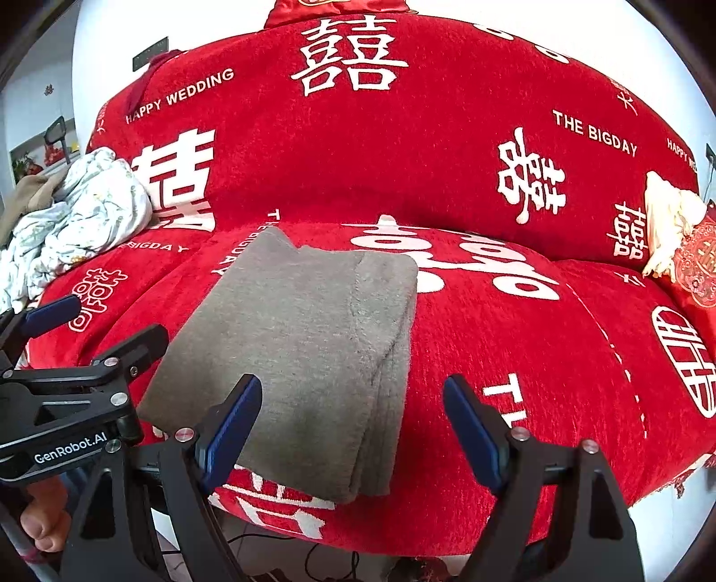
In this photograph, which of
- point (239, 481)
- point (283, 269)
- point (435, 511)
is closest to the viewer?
point (435, 511)

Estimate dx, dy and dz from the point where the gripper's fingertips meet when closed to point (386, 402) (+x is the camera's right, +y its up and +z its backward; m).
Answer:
(0.027, -0.039, -0.083)

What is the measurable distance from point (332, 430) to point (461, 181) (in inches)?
19.20

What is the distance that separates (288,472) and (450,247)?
41.8 cm

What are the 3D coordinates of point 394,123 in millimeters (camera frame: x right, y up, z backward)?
(82, 359, -452)

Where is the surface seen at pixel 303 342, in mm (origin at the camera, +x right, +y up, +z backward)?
(-43, -31, -243)

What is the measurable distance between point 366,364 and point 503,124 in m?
0.553

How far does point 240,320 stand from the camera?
0.254 m

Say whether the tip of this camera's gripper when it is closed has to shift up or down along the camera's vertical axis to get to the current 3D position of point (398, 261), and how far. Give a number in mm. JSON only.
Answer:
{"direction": "up", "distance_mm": 94}

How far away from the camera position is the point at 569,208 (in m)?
0.446

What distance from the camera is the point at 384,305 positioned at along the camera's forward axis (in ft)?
0.905

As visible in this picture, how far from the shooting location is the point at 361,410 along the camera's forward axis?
201 mm

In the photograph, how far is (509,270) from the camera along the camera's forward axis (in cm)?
39.1

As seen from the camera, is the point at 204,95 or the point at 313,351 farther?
the point at 204,95

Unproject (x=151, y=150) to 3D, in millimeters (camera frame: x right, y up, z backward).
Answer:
(-580, 454, -547)

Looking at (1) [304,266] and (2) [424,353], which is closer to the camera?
(2) [424,353]

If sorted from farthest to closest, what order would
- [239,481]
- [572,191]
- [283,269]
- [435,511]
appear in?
[572,191] > [283,269] > [239,481] > [435,511]

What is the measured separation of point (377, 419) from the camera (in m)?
0.202

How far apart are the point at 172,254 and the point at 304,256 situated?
35.6 cm

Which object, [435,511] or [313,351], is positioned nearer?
[435,511]

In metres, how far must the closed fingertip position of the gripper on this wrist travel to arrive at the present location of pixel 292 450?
0.090

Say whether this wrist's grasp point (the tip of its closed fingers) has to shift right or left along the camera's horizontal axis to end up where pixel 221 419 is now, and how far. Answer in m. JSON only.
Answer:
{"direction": "left", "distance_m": 0.046}

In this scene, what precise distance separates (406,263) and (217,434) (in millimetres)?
301

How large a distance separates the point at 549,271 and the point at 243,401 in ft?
1.753

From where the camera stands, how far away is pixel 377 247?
0.460 metres

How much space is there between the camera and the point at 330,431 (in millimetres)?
188

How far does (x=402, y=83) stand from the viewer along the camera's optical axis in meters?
0.419
